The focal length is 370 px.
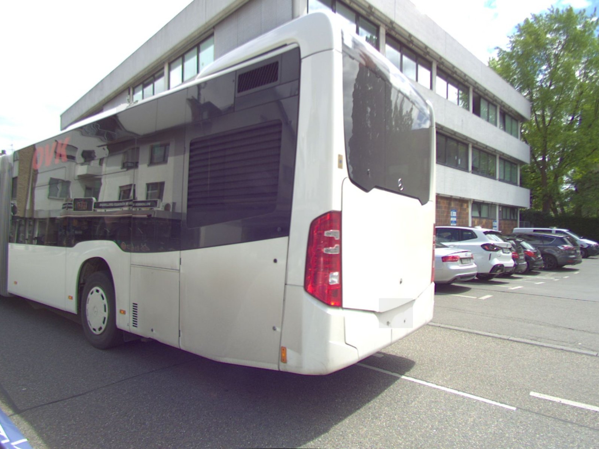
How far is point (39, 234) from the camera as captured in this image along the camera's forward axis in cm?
551

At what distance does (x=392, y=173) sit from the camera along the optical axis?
2319 mm

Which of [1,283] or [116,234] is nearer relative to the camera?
[116,234]

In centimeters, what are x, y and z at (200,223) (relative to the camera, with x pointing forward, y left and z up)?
(445, 119, 0)

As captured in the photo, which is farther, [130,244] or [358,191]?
[130,244]

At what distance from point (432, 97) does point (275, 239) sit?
1408 mm

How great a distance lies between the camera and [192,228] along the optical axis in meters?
4.00

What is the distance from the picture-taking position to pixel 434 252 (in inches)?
88.1

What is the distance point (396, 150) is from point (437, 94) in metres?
0.38

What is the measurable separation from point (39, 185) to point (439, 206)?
641 cm

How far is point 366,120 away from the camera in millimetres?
2552

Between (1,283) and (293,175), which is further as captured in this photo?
(1,283)

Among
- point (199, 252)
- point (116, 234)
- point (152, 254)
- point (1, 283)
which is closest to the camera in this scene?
point (199, 252)

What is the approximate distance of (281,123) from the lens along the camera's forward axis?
2978 mm

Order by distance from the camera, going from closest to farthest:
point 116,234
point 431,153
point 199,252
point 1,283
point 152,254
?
point 431,153, point 199,252, point 152,254, point 116,234, point 1,283

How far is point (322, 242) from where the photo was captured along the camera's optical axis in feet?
8.40

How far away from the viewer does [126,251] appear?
13.3 ft

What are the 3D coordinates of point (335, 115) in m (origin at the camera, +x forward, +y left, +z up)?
(2.67, -0.25, 0.75)

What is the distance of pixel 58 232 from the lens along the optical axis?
18.5ft

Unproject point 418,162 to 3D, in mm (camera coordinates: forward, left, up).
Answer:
(2254, -710, 358)

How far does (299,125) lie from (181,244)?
157 centimetres

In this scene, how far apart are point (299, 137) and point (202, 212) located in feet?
7.23

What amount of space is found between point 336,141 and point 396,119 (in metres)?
0.47
